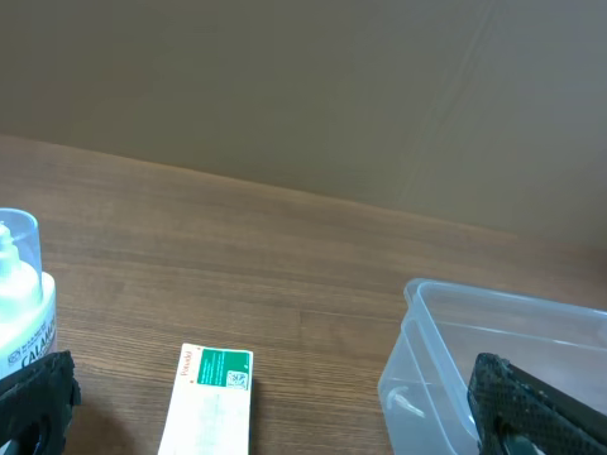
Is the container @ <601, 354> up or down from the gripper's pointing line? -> Move the gripper down.
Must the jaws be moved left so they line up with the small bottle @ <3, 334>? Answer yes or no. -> Yes.
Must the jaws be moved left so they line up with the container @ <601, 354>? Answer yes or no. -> No.
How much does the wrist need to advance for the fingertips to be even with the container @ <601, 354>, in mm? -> Estimated 176 mm.
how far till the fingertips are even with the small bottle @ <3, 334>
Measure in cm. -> About 7.5 cm.
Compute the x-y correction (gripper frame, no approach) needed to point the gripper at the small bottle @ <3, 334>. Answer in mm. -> Go 124 mm left and 53 mm down.
